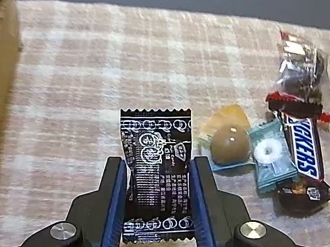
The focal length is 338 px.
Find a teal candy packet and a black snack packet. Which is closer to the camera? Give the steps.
Teal candy packet: pixel (271, 157), depth: about 19.4 cm
Black snack packet: pixel (158, 177), depth: about 12.0 cm
Comparison: 12.0 < 19.4
Answer: black snack packet
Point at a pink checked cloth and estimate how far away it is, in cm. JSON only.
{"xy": [137, 57], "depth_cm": 25.6}
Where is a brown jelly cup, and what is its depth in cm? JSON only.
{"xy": [230, 144], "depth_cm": 19.5}
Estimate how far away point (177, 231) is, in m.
0.12
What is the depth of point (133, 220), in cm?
11.5
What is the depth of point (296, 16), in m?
0.82
